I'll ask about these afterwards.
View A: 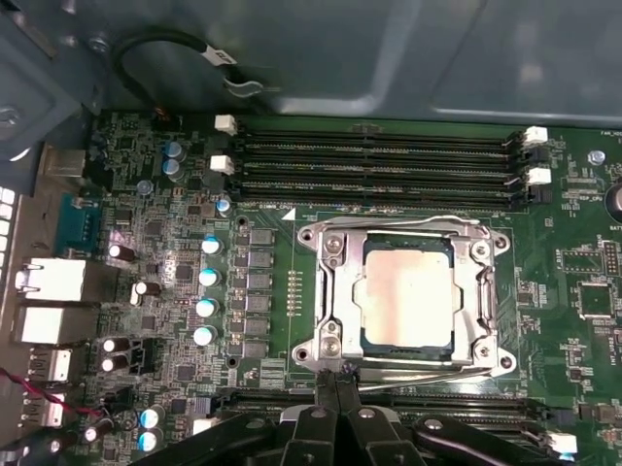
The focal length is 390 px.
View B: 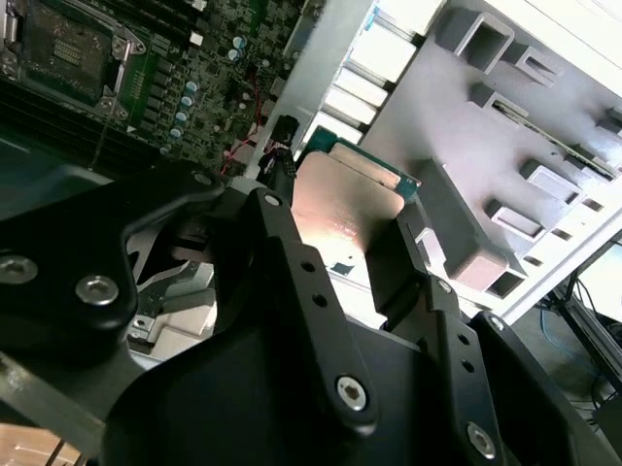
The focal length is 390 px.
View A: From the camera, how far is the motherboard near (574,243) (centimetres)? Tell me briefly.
I'd say 19 cm.

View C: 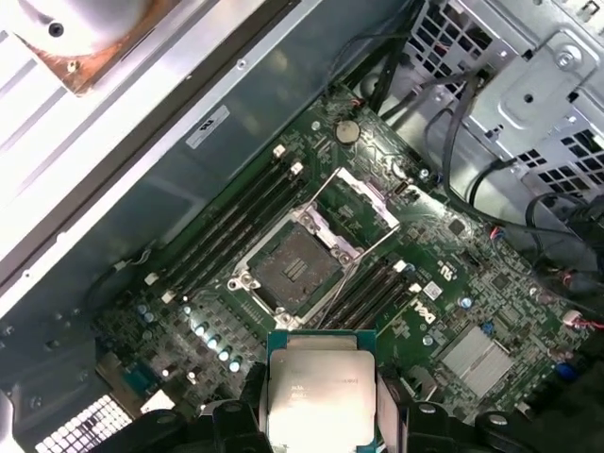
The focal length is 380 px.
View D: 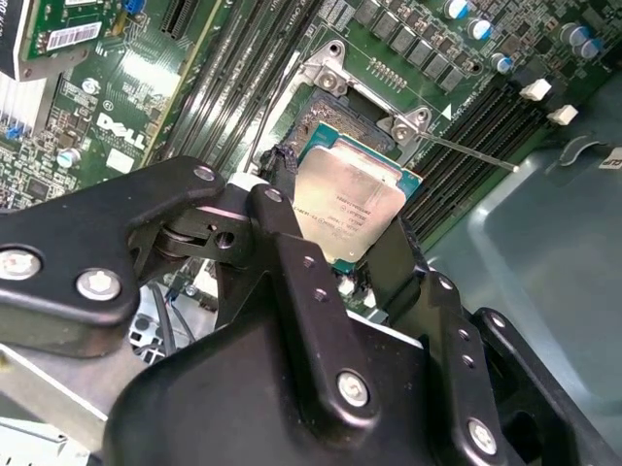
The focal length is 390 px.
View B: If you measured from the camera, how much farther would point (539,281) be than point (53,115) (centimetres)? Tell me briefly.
by 12 cm

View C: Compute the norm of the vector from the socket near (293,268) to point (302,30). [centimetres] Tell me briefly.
Just about 18 cm.

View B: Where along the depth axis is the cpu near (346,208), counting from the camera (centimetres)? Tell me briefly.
15 cm from the camera.

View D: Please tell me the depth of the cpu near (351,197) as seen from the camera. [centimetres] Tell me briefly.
I'd say 15 cm.

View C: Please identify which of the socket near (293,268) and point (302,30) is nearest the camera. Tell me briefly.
Point (302,30), it seems.

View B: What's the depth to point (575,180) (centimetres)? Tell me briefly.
Looks like 35 cm.

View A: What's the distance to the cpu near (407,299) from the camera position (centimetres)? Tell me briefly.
I'd say 18 cm.

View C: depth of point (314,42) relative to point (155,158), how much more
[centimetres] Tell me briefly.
Approximately 6 cm.

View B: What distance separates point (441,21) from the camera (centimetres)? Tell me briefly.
I'd estimate 29 cm.

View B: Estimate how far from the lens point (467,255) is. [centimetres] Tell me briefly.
It's about 23 cm away.

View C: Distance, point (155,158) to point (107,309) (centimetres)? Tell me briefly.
Approximately 20 cm.

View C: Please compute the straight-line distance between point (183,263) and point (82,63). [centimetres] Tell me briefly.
I get 21 cm.

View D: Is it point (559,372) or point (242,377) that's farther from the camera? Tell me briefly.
Point (559,372), I'd say.

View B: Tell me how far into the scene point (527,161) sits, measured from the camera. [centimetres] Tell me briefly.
Its depth is about 34 cm.

